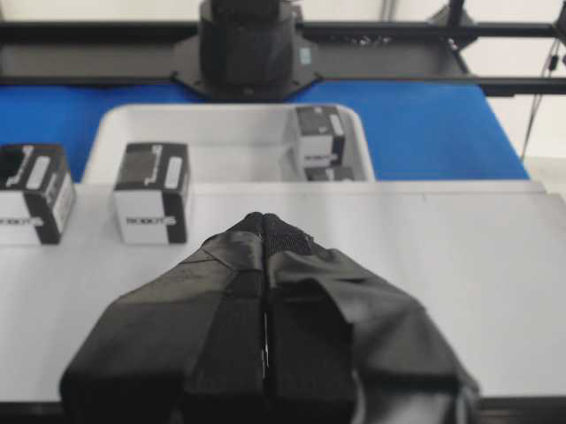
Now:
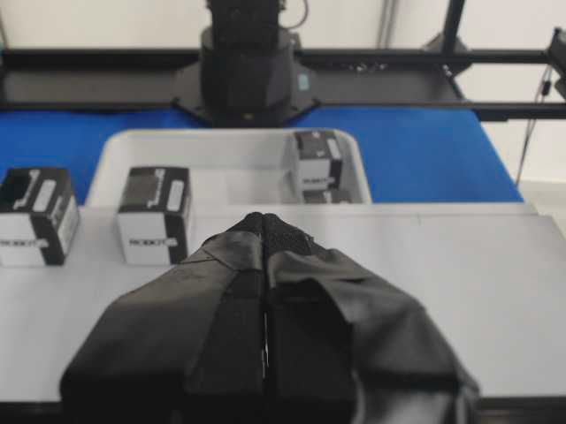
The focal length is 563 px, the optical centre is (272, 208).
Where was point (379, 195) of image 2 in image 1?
[383, 172]
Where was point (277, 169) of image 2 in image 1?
[278, 145]
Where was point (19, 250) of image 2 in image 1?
[12, 229]
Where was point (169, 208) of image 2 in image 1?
[167, 185]
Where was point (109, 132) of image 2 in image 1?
[105, 108]
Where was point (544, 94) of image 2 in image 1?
[551, 68]
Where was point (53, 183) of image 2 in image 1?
[47, 159]
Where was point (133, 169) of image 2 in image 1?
[130, 145]
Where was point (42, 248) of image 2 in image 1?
[37, 227]
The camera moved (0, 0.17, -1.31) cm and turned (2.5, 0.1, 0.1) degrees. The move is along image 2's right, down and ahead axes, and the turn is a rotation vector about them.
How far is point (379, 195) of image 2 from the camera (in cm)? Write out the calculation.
In image 1: (383, 172)
Lens distortion: small
Corrected for the turn = (383, 172) rotated by (-2.5, -0.1, -0.1) degrees = (382, 196)
Parallax in x = 382 - 379 = 3 px, too small to triangulate
Depth ≈ 67.1 cm
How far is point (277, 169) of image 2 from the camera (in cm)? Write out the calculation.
In image 1: (278, 145)
Lens distortion: small
Corrected for the turn = (278, 145) rotated by (-2.5, -0.1, -0.1) degrees = (277, 170)
Parallax in y = 170 - 169 = 1 px, too small to triangulate
Depth ≈ 71.1 cm
